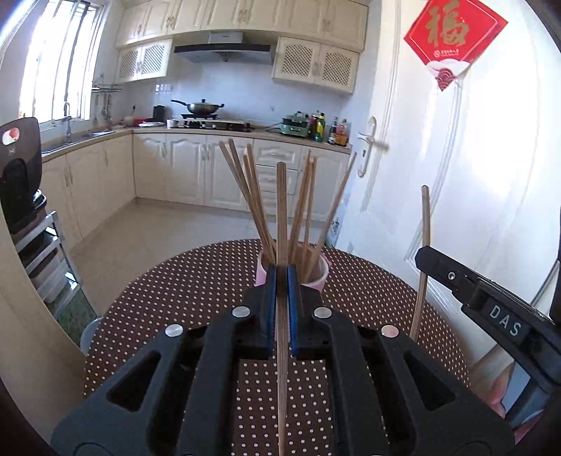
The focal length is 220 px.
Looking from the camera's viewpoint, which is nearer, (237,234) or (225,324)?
(225,324)

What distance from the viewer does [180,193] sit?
1855 millimetres

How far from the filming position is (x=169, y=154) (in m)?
1.673

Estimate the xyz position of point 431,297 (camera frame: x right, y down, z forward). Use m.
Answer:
(0.365, 0.194, 0.414)

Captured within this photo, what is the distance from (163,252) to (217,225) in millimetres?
555

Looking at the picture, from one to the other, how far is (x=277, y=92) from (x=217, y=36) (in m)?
0.834

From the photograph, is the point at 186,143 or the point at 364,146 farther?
the point at 186,143

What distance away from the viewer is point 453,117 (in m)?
0.359

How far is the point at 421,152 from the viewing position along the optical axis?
48.7cm

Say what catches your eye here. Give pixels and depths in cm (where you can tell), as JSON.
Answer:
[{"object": "wooden chopstick", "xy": [282, 210], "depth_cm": 14.9}, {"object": "counter", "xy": [238, 132], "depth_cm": 163.4}, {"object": "pink cup", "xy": [319, 281], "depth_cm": 21.3}, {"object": "white door", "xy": [474, 175]}, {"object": "brown dotted table", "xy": [196, 288], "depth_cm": 30.8}]

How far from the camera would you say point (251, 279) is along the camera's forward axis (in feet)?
1.152

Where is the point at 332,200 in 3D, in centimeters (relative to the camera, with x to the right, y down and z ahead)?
(43.8, -15.0, 188.7)

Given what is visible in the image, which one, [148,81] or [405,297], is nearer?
[405,297]

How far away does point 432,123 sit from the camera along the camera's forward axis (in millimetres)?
431

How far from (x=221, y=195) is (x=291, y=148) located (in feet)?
2.409

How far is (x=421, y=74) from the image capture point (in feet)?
1.422

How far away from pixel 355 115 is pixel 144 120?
210.9 centimetres

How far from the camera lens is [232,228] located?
177.2 centimetres
